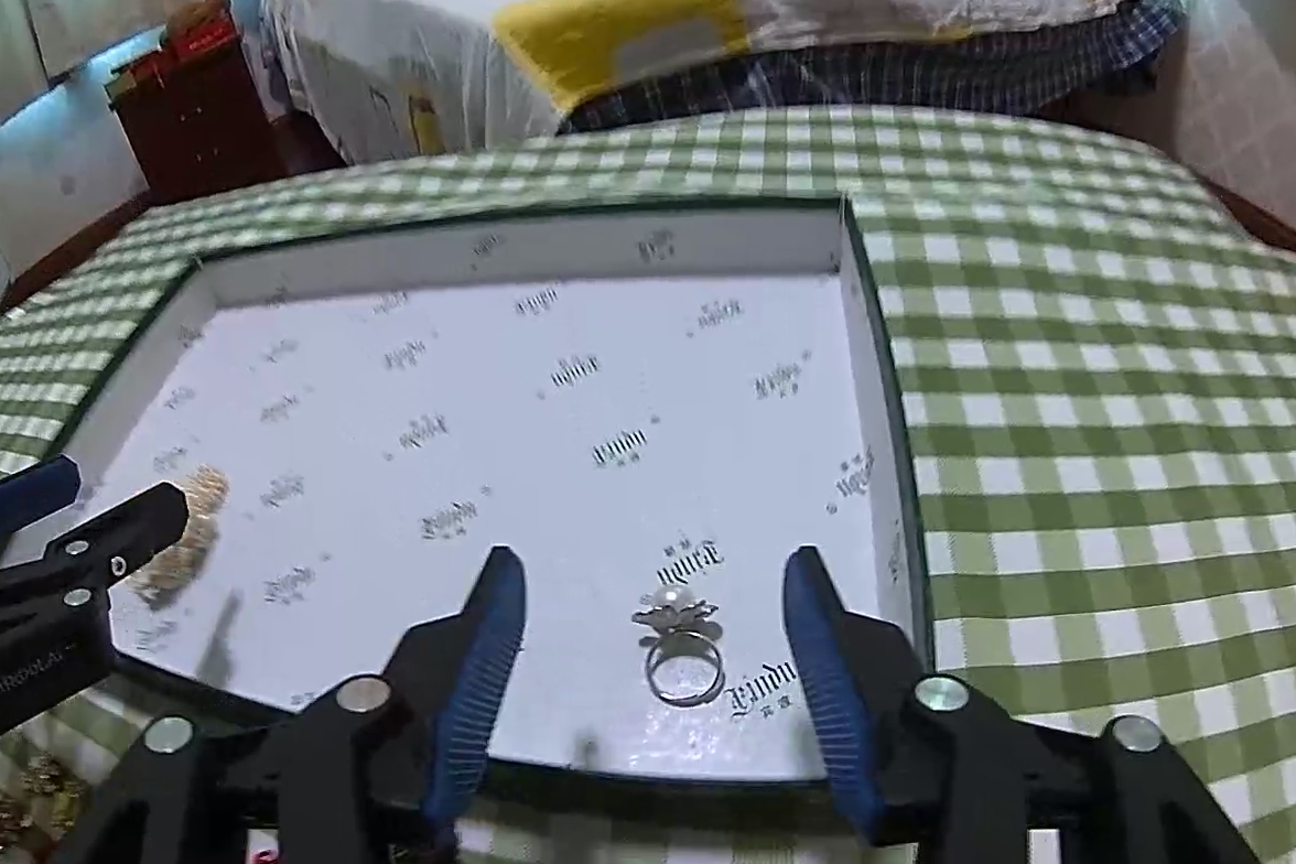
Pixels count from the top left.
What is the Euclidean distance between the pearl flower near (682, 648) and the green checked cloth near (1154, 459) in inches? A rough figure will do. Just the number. 7
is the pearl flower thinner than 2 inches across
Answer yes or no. yes
